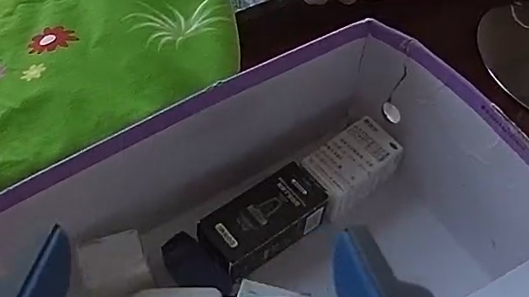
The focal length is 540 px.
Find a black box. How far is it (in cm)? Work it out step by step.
Position in the image: (280, 208)
Opposite edges: (245, 191), (285, 248)
Size in the image = √((285 − 245)² + (248 − 191)²) = 70 px
Actual size ≈ 4.7 cm
Depth = focal length × actual size / size in the image = 540 × 4.7 / 70 = 36.3 cm
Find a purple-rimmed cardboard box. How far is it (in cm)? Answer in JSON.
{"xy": [473, 204], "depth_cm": 33.3}
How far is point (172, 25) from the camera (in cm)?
36.7
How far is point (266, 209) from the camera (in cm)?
34.8
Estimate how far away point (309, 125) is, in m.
0.386
